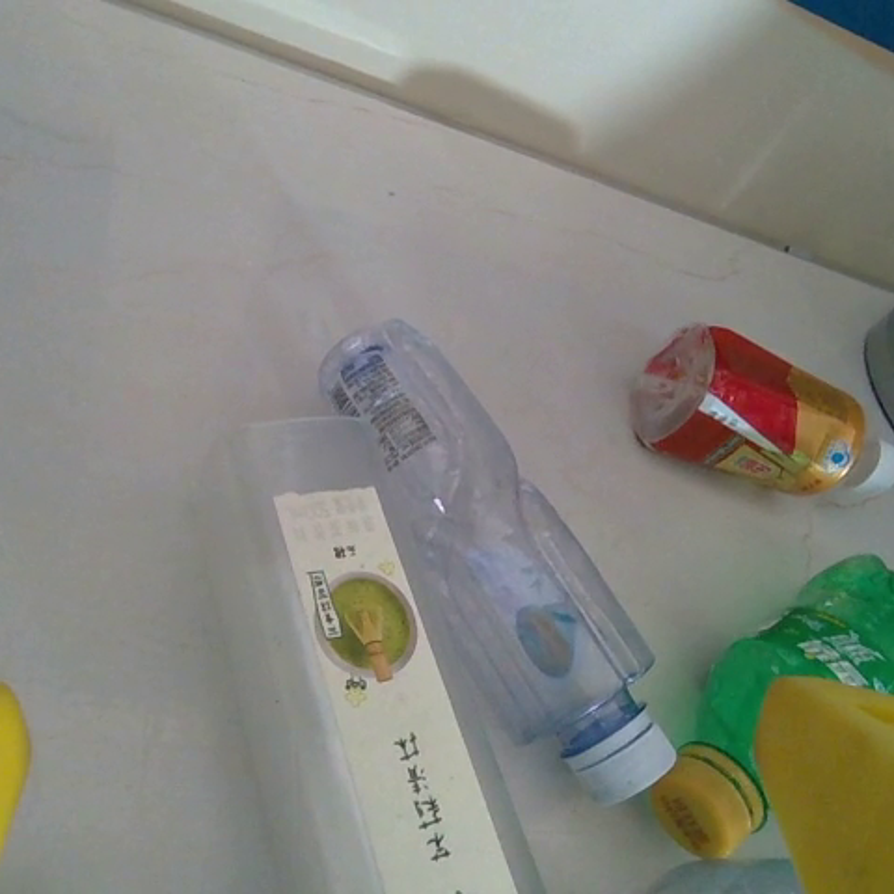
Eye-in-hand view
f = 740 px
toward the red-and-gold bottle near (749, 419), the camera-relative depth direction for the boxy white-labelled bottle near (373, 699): farther
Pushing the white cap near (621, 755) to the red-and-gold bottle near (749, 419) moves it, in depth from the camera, farther
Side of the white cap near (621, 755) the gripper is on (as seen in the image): left
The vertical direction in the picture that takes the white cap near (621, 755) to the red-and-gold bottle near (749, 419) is up.
